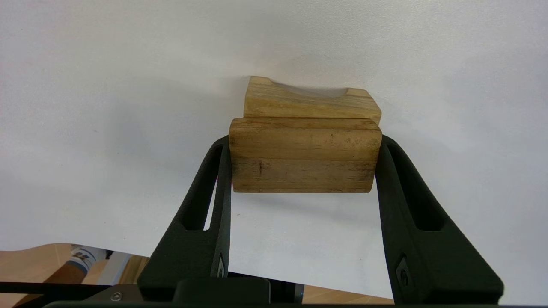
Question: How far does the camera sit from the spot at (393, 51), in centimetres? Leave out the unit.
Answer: 14.9

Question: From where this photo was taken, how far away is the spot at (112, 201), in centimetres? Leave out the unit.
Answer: 18.3

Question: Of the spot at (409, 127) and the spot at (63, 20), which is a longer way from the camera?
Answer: spot at (409, 127)

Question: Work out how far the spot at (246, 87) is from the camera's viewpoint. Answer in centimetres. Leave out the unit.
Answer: 15.3

